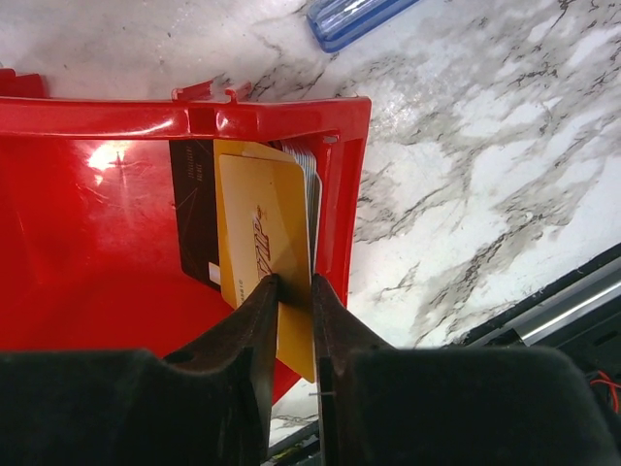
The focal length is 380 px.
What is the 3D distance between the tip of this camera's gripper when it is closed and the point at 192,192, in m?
0.073

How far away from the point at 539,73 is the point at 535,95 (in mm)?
10

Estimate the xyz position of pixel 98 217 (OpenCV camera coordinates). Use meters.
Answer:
(-0.113, -0.009, 0.198)

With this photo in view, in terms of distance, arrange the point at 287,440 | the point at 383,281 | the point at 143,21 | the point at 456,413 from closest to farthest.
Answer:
the point at 456,413 < the point at 143,21 < the point at 383,281 < the point at 287,440

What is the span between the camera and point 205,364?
0.067 meters

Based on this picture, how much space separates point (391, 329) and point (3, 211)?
0.217 metres

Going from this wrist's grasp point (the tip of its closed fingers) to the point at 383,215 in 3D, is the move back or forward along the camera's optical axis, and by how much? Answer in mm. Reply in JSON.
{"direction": "forward", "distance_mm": 57}

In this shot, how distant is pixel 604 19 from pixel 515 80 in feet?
0.142

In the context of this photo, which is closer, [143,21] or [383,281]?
[143,21]

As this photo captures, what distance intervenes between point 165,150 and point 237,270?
69mm

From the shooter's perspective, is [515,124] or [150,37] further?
[515,124]

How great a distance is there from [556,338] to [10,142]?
0.330 m

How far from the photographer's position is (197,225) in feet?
0.619

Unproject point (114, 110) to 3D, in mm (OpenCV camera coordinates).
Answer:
(-57, -36, 107)

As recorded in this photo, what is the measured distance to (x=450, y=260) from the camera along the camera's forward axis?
0.728ft

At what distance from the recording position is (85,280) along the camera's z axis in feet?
0.676

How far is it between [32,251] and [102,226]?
0.115 ft

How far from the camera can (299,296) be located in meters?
0.139

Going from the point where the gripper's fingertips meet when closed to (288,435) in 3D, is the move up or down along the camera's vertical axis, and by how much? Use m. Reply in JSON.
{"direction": "down", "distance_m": 0.129}

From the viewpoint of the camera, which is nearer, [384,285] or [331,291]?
[331,291]

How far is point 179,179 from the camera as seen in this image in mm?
185

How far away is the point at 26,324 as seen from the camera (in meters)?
0.178

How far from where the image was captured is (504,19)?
6.61 inches

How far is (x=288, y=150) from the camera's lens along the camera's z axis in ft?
0.415

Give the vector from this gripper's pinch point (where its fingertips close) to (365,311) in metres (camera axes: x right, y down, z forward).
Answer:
(0.038, 0.027, 0.085)

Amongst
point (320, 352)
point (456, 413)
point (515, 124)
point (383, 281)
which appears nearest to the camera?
point (456, 413)

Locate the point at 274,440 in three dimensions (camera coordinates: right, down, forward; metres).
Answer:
(-0.030, 0.153, 0.283)
